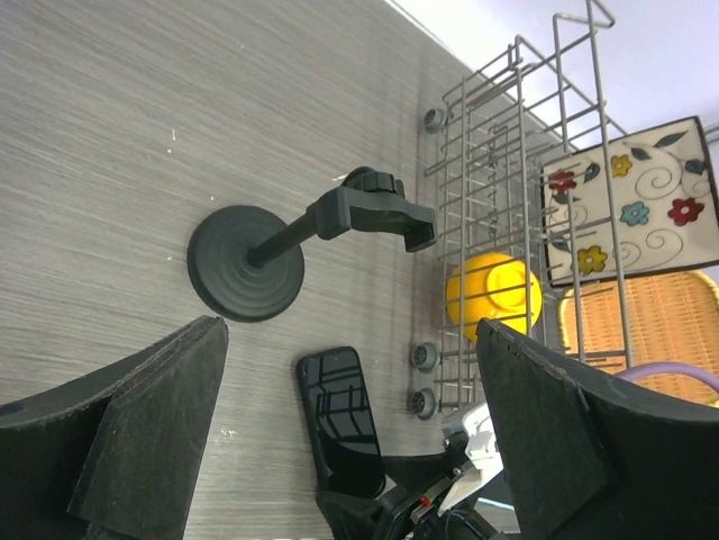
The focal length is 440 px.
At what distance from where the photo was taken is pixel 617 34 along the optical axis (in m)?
0.71

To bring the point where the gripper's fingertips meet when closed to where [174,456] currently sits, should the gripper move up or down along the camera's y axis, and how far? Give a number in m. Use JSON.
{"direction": "down", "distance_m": 0.026}

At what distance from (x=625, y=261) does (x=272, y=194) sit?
0.48 m

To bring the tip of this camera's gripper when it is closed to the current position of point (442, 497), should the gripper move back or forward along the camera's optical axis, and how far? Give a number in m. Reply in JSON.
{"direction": "forward", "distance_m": 0.160}

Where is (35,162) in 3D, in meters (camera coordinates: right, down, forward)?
(-0.250, -0.084, 0.335)

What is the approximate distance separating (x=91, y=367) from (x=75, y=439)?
304 millimetres

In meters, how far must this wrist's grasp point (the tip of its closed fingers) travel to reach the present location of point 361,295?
0.35

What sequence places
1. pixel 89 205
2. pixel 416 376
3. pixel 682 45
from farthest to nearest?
pixel 682 45 > pixel 416 376 > pixel 89 205

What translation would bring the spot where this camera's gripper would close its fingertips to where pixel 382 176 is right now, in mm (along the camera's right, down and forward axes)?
(16, -74, 109)

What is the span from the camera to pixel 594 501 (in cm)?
7.7

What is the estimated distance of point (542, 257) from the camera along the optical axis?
0.67m

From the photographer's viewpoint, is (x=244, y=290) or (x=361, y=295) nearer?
(x=244, y=290)

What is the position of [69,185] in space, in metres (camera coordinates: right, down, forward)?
(-0.231, -0.069, 0.345)

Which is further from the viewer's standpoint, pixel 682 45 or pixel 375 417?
pixel 682 45

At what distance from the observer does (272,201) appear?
0.46 meters

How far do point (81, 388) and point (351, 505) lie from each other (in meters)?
0.31

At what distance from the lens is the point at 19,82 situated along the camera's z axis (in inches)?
13.44

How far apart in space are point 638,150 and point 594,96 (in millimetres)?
279

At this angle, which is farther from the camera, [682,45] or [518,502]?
[682,45]

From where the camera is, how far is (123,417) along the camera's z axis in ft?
0.27

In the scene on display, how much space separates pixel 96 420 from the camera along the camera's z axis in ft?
0.24

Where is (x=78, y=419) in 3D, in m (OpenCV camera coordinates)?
(-0.045, 0.023, 0.069)

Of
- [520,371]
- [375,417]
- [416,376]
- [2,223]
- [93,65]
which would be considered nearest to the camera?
[520,371]

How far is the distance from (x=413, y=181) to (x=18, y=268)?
44.1 centimetres

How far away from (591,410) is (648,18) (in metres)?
0.84

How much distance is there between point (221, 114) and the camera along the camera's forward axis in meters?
0.44

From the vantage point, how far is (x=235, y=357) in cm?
39.2
